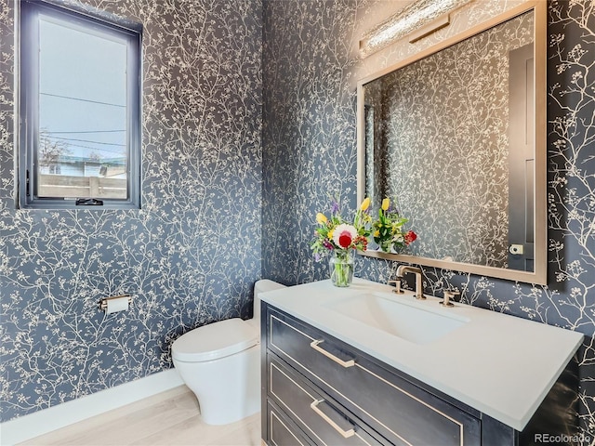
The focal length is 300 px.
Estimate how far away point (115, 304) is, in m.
1.75
